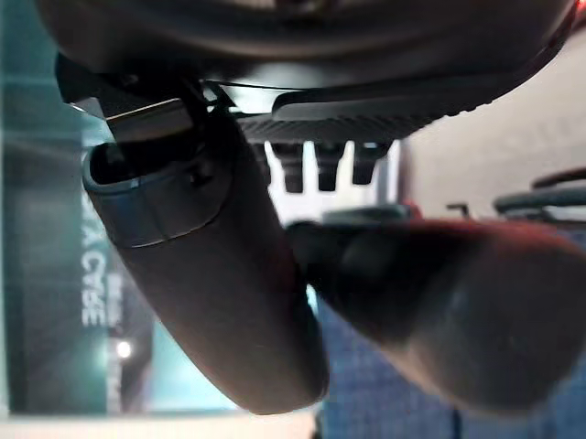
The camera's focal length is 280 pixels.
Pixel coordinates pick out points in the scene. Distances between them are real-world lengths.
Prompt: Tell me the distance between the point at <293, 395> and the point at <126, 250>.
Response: 71 mm

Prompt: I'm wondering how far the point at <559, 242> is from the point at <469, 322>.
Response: 35 mm

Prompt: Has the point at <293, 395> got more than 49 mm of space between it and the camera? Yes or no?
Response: yes

